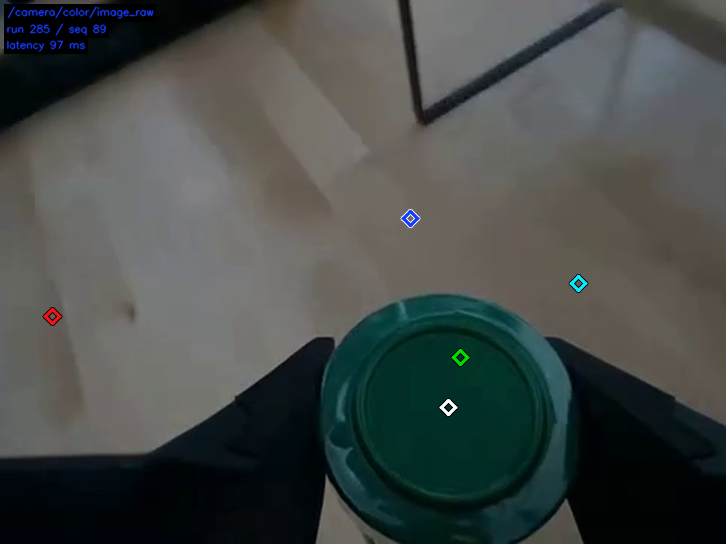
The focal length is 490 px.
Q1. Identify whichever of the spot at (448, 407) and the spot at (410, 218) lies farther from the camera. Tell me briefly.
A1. Farther: the spot at (410, 218)

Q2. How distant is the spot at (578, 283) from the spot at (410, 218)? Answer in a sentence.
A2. It's about 4.1 in.

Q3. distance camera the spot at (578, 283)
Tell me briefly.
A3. Somewhere near 10.1 in.

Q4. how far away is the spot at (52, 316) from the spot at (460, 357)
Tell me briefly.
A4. Close to 12.7 in.

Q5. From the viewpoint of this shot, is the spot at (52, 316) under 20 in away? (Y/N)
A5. Y

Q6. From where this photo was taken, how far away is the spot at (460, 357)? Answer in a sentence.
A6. I'd say 3.3 in.

